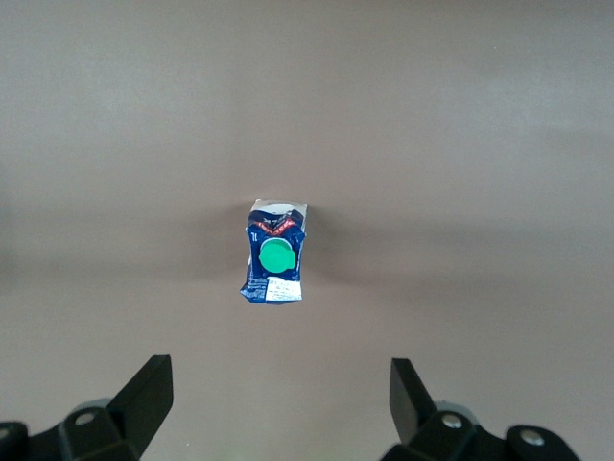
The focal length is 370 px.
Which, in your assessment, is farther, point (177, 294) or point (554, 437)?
point (177, 294)

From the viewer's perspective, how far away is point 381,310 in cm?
58.1

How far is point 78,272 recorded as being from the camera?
1.830 feet

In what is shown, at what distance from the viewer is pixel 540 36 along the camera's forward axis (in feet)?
1.623

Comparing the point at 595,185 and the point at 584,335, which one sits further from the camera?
the point at 584,335

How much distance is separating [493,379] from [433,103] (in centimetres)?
45.7

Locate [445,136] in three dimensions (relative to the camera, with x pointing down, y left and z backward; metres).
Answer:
(-0.134, -0.192, -0.522)

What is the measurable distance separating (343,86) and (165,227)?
1.061ft

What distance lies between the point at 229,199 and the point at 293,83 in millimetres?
184

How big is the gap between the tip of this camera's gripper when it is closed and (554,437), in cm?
10.1

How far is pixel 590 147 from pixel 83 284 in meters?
0.776

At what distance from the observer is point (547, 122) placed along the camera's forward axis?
52.0cm

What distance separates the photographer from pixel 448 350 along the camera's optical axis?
1.965 ft

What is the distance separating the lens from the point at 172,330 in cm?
58.2

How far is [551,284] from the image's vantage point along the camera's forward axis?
57.5 cm

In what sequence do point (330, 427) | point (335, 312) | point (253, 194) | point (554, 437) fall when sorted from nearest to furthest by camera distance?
point (554, 437) → point (253, 194) → point (335, 312) → point (330, 427)

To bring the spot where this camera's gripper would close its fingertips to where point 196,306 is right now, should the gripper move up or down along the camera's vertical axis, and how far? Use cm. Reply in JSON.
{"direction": "down", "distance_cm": 5.6}

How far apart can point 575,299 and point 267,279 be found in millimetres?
511

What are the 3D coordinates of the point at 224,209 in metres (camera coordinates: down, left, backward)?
(-0.032, 0.124, -0.540)

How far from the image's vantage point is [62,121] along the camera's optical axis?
508 millimetres

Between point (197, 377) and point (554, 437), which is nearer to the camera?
point (554, 437)

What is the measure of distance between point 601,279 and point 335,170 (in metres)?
0.451

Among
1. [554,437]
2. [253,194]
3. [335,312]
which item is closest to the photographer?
[554,437]

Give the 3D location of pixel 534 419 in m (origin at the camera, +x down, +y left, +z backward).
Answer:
(0.322, -0.388, -0.632)

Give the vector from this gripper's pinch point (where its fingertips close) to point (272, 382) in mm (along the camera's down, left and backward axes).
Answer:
(187, 49, -443)

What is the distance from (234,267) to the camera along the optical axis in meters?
0.561

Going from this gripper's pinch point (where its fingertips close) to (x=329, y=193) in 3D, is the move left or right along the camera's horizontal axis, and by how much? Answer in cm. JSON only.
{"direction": "right", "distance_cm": 4.0}
